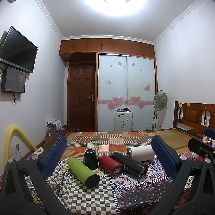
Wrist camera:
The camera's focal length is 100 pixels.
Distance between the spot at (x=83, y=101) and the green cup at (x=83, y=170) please Just about 2.72 m.
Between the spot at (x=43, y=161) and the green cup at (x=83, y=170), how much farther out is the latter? The green cup at (x=83, y=170) is farther by 0.26 m.
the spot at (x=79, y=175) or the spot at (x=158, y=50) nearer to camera The spot at (x=79, y=175) is closer to the camera.
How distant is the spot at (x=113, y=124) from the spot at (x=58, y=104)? 1.54 m
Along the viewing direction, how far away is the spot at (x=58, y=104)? The camera is 2.53 m from the spot at (x=58, y=104).
